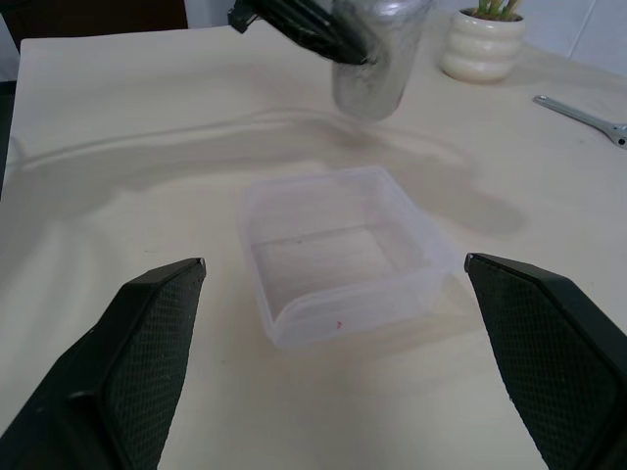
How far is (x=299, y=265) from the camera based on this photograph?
249 mm

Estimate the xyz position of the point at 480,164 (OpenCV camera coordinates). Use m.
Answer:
(0.163, -0.061, 0.361)

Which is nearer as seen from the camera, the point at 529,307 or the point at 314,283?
the point at 529,307

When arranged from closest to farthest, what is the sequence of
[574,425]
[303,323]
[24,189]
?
[574,425], [303,323], [24,189]

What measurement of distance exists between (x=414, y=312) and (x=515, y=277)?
14.8cm

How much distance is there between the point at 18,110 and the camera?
0.395m

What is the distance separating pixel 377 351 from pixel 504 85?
18.78 inches

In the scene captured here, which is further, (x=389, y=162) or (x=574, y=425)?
(x=389, y=162)

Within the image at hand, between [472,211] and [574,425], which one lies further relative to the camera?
[472,211]

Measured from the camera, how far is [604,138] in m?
0.419

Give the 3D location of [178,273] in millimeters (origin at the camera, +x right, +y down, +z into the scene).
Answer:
(-28, 9, 83)

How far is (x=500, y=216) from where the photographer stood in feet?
0.993

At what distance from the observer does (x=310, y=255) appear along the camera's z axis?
0.258m

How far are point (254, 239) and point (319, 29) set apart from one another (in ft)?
0.460

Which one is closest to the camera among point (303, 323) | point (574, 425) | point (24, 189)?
point (574, 425)

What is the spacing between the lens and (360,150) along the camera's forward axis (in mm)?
367

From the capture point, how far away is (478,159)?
1.216ft

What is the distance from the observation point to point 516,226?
0.964 feet

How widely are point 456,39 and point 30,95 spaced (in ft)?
1.726

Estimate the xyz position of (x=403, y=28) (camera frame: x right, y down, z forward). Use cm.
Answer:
(6.0, -12.5, 23.9)

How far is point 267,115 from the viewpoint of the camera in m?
0.412

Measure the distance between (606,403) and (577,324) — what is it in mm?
12
